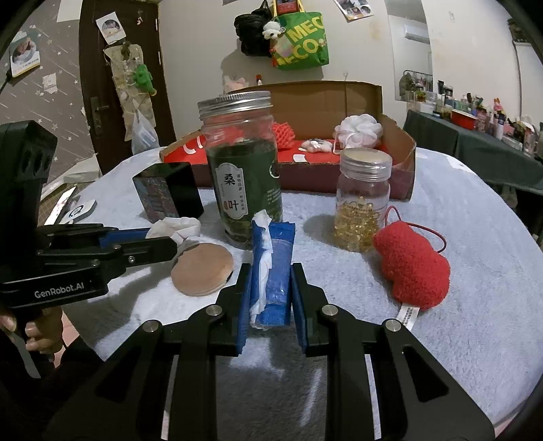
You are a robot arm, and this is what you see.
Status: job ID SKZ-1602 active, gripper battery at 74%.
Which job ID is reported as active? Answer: The active job ID is SKZ-1602.
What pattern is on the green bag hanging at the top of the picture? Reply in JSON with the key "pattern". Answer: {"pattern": "yellow lettering"}
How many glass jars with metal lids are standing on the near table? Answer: There are two jars with metal lids.
Of the white puff at column 357, row 130 and the tissue at column 176, row 227, which lies nearer to the camera? Tell me briefly. Answer: The nearer one is the tissue.
Depth of the red knitted plush at column 413, row 265 from the viewer? Tell me briefly. Answer: Somewhere near 10.7 cm.
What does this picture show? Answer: A black gripper reaches over a grey table holding jars, a blue and white item, a red plush-like item and a red-lined box, in a cluttered room.
Tell me the distance from the camera to the blue soft packet at column 278, row 267. Tell me briefly. Answer: Roughly 11.4 cm.
Is pixel column 222, row 53 or pixel column 343, row 83 the nearer one? Tell me briefly. Answer: Closer: pixel column 343, row 83
